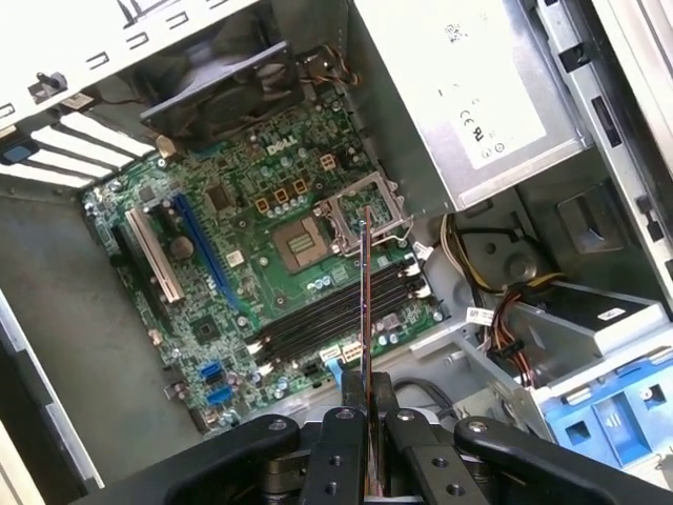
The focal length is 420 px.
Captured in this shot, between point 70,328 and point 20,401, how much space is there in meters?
0.082

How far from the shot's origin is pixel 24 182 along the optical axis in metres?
0.301

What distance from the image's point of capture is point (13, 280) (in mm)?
259

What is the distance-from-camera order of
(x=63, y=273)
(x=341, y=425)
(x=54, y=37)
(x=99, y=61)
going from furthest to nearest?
(x=54, y=37) > (x=63, y=273) > (x=99, y=61) > (x=341, y=425)

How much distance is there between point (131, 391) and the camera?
317 mm

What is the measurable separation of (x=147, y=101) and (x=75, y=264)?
16.9 centimetres

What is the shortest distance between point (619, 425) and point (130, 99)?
333 millimetres

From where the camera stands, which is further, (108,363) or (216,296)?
(216,296)

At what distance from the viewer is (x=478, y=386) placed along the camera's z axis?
0.371 metres

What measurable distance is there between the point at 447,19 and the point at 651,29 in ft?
0.314

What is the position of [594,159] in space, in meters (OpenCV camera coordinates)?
(0.142, -0.054, 0.227)

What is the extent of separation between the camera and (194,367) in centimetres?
37.1

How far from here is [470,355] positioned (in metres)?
0.322

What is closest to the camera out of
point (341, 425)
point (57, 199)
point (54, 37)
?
point (341, 425)

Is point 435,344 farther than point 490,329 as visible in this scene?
Yes

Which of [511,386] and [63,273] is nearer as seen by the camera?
[511,386]

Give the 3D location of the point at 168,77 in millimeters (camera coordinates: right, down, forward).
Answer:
(-91, -97, 223)

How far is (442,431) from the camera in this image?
0.360ft

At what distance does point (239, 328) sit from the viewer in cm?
36.9

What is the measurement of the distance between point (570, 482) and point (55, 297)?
1.048ft

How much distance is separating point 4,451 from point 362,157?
30.6cm

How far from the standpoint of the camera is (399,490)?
0.101m

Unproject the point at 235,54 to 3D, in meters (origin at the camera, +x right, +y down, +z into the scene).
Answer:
(-0.055, -0.109, 0.221)
